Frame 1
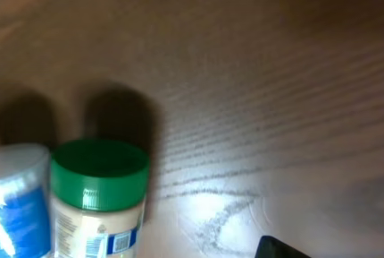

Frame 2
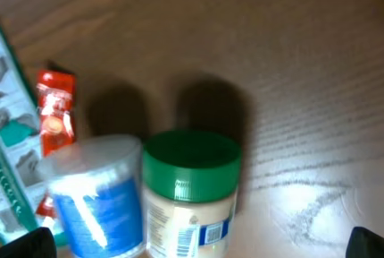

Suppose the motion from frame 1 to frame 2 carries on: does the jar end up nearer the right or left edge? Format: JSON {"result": "right"}
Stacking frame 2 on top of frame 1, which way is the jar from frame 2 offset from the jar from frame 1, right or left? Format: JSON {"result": "right"}
